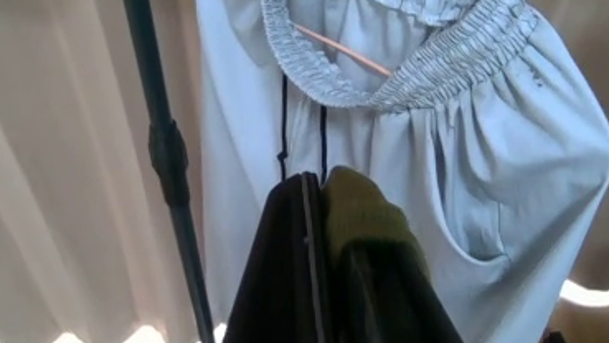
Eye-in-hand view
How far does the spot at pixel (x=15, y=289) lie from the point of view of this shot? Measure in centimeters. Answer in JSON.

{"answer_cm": 98.0}

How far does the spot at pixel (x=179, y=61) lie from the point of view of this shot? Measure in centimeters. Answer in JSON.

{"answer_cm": 69.7}

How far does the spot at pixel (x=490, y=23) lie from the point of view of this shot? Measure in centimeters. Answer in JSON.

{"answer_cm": 33.7}

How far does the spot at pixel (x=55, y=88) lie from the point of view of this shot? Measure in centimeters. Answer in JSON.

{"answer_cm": 69.3}

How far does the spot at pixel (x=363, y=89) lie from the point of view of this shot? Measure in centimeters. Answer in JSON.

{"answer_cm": 42.2}

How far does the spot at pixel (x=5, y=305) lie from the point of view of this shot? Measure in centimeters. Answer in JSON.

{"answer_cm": 100.6}

